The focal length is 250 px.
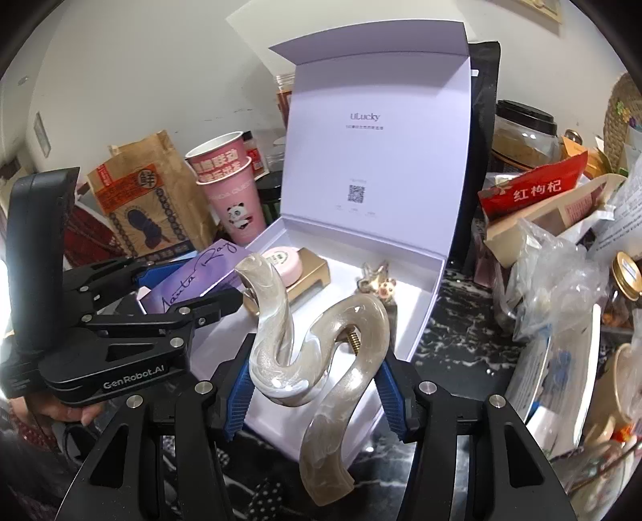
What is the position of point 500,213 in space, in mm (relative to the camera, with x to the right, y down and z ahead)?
(209, -68, 219)

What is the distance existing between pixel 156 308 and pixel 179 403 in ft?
0.36

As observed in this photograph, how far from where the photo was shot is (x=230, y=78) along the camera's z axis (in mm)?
409

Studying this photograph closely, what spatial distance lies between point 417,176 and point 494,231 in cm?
10.0

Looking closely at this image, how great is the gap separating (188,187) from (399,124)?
33.2 cm

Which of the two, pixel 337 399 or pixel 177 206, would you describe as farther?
pixel 177 206

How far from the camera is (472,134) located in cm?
17.4

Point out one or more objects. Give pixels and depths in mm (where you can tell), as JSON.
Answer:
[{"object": "pink round compact", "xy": [283, 258], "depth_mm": 262}, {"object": "black marble counter", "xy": [461, 328], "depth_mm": 232}, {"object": "small clear clip", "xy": [375, 280]}, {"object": "gold block", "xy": [311, 270], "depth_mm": 275}]

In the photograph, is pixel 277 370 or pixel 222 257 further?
pixel 222 257

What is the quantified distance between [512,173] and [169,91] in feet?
2.66

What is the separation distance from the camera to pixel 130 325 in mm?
102

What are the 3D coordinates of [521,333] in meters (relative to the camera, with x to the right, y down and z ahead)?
(0.172, 0.050, 0.150)

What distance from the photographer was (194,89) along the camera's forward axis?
1.455 feet

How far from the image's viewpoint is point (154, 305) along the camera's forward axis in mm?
148

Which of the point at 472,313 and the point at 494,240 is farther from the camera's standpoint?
the point at 472,313

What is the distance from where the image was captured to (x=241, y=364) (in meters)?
0.09

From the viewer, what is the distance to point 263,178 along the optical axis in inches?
15.64

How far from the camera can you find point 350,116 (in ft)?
0.77
